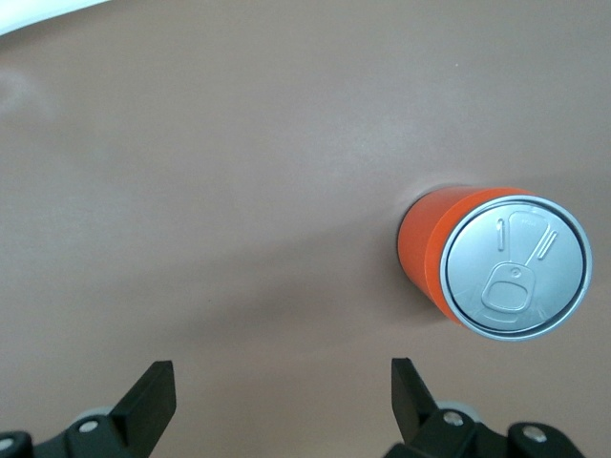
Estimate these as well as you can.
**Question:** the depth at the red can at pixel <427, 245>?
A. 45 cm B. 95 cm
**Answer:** A

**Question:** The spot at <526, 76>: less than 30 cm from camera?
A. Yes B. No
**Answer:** B

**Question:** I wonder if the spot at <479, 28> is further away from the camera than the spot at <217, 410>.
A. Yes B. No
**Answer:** B

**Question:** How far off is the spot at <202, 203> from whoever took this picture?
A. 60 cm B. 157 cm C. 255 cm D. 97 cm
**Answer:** A

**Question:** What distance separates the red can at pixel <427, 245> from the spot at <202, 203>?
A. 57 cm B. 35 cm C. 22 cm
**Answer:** B

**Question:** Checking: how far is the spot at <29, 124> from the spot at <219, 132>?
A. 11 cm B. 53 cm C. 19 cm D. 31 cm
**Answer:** D

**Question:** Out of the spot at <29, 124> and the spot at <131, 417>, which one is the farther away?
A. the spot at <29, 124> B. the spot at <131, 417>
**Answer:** A

